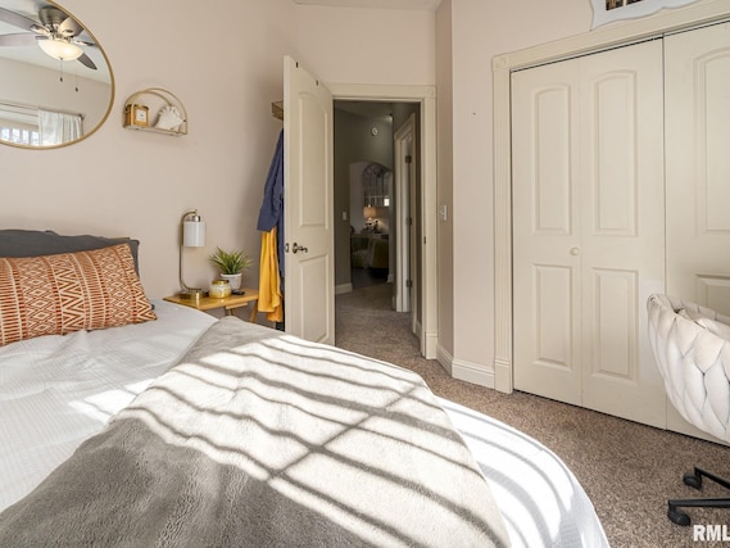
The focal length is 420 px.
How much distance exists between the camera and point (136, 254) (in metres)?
1.98

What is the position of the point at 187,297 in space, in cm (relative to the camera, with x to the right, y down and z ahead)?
(-101, 13, 235)

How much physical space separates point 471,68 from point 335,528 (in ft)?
9.36

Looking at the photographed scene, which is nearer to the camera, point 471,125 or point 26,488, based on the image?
point 26,488

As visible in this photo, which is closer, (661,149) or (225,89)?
(661,149)

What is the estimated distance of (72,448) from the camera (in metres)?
0.71

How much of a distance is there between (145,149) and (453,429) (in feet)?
7.59

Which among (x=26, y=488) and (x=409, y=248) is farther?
(x=409, y=248)

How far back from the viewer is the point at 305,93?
8.96ft

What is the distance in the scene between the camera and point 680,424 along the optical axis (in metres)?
2.16

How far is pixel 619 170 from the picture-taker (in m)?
2.29

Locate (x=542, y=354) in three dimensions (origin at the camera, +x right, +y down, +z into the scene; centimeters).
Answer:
(108, 50, 259)

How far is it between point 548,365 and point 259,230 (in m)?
2.01

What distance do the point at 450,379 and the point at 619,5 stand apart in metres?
2.35

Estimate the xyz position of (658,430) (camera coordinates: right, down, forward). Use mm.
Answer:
(1520, 811, 2212)

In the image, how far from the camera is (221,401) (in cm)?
80

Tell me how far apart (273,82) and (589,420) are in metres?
3.04

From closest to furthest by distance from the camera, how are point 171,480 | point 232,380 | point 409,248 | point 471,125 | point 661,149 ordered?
1. point 171,480
2. point 232,380
3. point 661,149
4. point 471,125
5. point 409,248

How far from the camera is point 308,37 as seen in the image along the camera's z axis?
3.25 meters

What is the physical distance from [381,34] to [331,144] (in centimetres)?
92

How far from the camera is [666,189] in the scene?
2.16 m

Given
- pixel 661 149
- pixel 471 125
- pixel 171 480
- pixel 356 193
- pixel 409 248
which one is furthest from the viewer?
pixel 356 193

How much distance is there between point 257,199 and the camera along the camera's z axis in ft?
9.93
